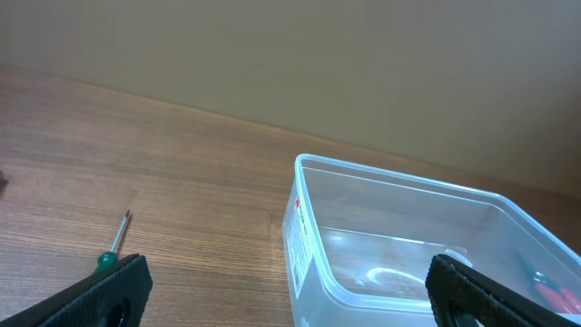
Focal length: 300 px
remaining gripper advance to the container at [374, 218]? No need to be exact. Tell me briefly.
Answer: Something like 25 centimetres.
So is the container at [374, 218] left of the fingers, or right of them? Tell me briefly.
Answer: right
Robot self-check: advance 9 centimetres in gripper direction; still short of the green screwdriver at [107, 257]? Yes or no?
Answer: Yes.
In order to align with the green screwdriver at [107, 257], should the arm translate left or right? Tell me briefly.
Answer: From what I can see, left.
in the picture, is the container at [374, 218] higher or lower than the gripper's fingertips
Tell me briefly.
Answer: The container at [374, 218] is higher in the picture.
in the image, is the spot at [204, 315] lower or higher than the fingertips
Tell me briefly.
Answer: In the image, the spot at [204, 315] appears lower than the fingertips.
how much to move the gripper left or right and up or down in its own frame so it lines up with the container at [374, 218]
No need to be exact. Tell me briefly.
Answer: Go 11 centimetres right and 16 centimetres down.
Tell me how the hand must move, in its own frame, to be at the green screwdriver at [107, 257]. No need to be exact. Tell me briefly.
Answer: Go 16 centimetres left, 11 centimetres down and 12 centimetres forward.
